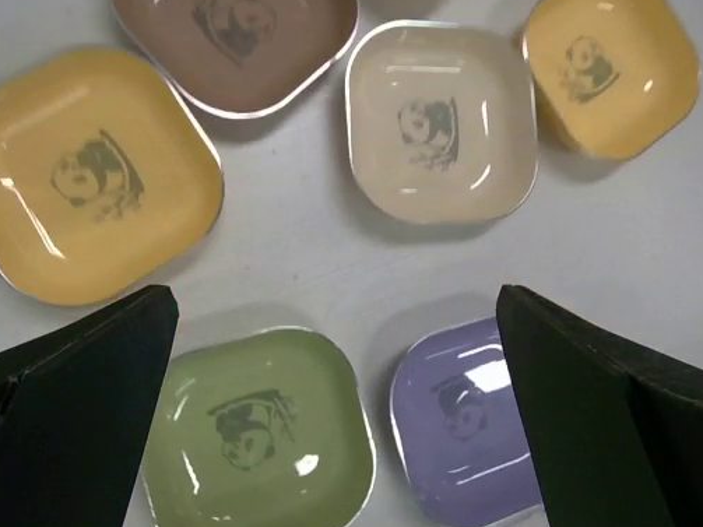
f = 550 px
(1) left/right distance from the fingertips to the yellow plate at x=81, y=175
Measure in millimeters. Number only. Positive means right.
Solution: -173
(2) What forward distance along the tool axis separates the fingertips from the yellow plate at x=81, y=175? Measure in millimeters. Number only.
Solution: 176
(3) aligned with the small panda at x=236, y=24 within 50 mm? Answer yes or no.
Solution: no
